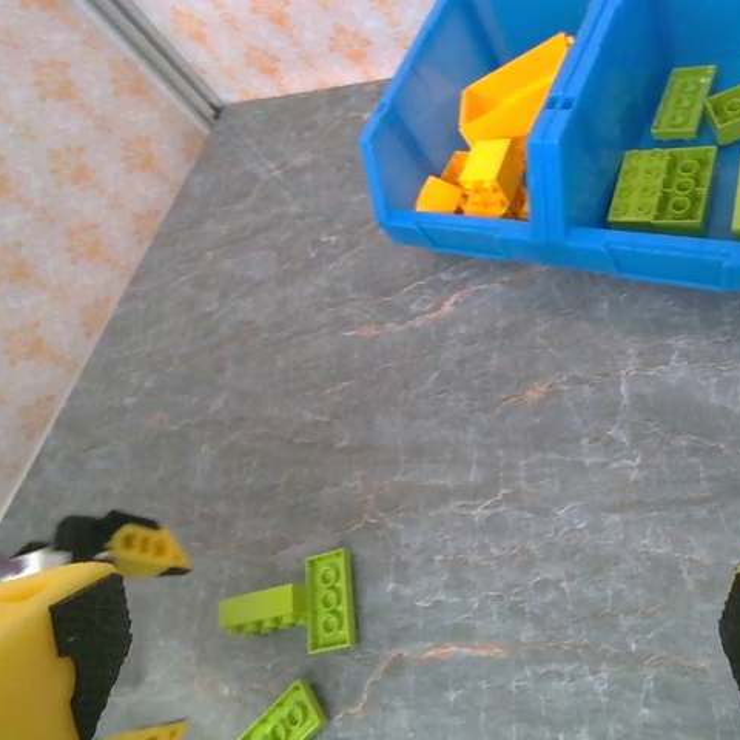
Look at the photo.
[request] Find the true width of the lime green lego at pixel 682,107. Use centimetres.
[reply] 3.3
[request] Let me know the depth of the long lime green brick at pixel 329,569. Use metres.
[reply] 0.427
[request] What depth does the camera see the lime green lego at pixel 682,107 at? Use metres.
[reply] 0.451
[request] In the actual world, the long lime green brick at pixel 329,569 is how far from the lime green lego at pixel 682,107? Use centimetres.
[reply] 43.0
